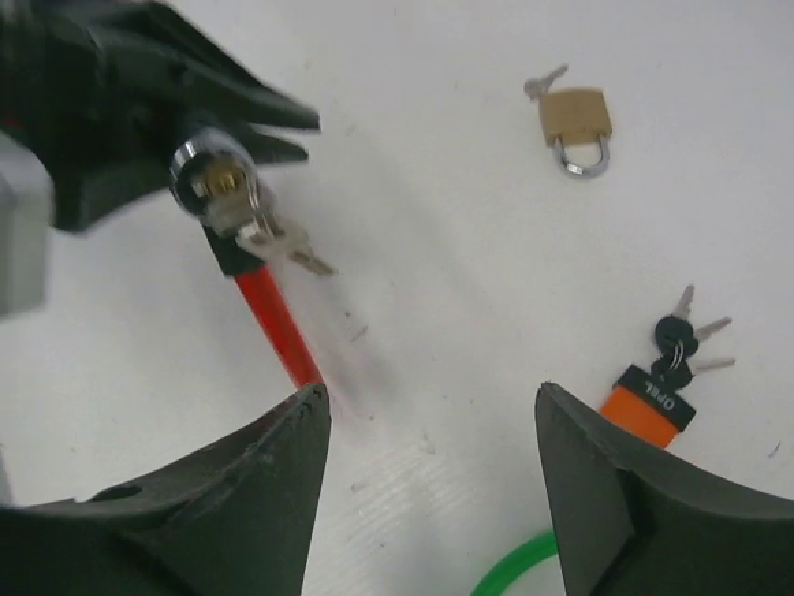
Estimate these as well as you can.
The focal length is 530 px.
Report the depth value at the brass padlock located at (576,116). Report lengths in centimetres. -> 39.0 cm.
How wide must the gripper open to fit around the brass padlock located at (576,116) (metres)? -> 0.048 m.
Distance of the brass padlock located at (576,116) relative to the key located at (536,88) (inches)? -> 2.0 in.
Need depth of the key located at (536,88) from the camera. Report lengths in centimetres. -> 42.0 cm.
